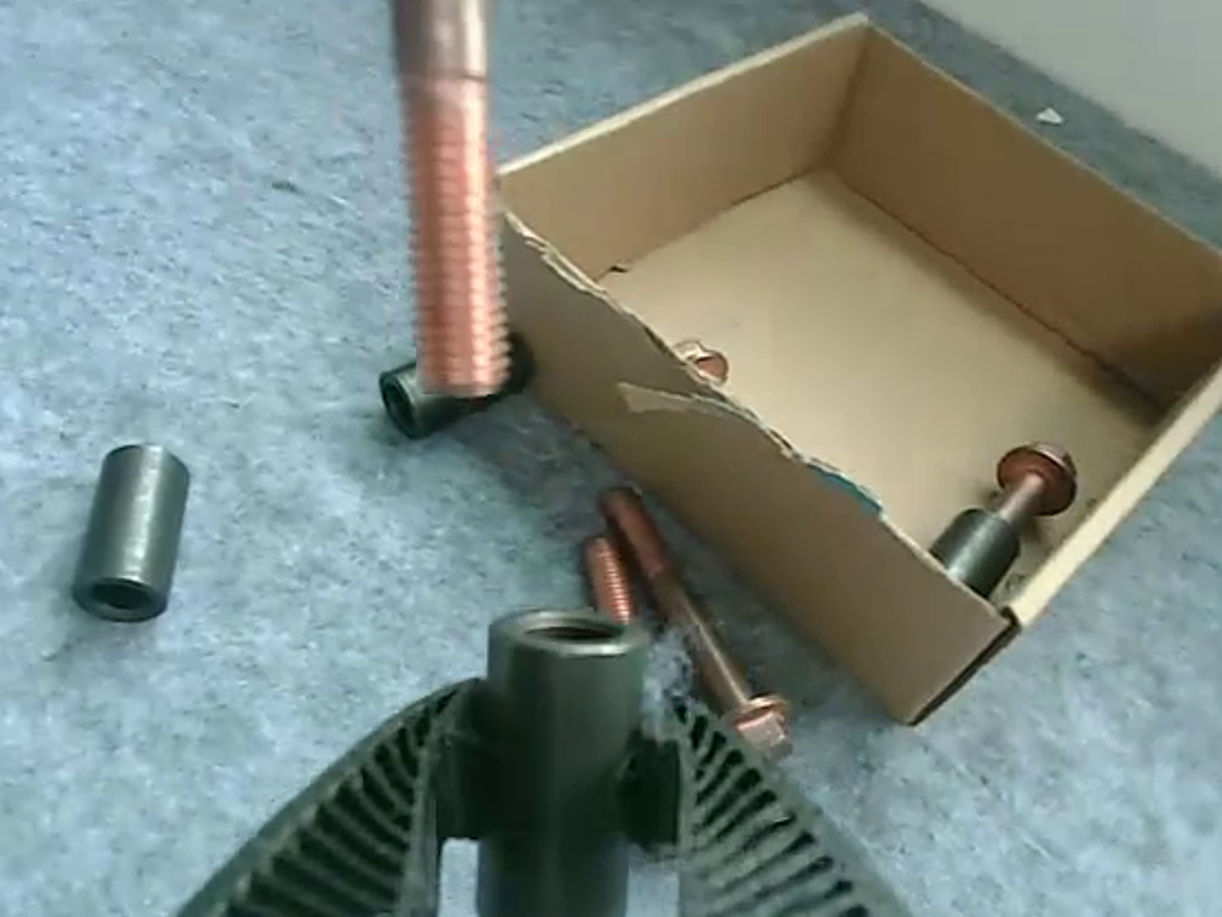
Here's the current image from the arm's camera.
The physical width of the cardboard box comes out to 0.152 m.
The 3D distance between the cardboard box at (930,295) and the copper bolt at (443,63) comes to 0.255 m.
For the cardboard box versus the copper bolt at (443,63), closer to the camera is the copper bolt.
